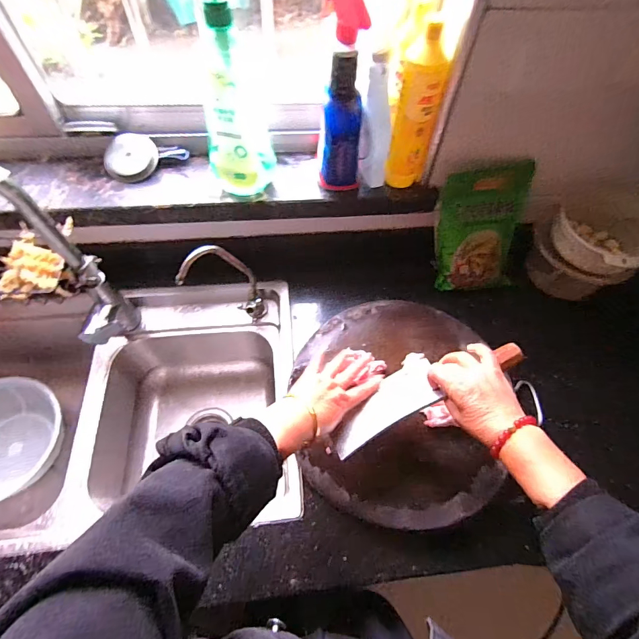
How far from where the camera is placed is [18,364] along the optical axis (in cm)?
98.8

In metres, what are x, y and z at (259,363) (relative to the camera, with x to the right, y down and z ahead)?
(-0.139, 0.103, 0.887)

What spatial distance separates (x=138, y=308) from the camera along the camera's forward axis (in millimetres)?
756

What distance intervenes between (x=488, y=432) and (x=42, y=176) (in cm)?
81.1

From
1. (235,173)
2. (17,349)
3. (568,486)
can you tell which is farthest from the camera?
(17,349)

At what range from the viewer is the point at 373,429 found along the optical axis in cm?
49.4

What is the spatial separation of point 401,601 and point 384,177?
90.3 centimetres

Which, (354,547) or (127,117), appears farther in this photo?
(127,117)

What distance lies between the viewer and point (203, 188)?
681 mm

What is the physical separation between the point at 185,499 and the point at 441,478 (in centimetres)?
39.3

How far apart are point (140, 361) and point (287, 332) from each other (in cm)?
29.9

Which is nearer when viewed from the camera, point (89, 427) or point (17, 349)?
point (89, 427)

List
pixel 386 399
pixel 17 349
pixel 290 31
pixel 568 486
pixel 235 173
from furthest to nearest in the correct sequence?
1. pixel 17 349
2. pixel 290 31
3. pixel 235 173
4. pixel 386 399
5. pixel 568 486

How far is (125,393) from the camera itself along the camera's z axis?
764mm

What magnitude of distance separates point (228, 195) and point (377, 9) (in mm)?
380

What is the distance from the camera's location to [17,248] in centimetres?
60.2

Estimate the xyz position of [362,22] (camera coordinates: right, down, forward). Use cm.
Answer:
(5.7, -38.4, 48.9)

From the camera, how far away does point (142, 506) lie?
278 millimetres

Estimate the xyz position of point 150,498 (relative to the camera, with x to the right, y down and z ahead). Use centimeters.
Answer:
(-12.4, 13.2, 28.4)

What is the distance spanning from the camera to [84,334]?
25.70 inches

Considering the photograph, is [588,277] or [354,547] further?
[588,277]

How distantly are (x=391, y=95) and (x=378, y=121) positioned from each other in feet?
0.180

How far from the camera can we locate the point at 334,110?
571 millimetres
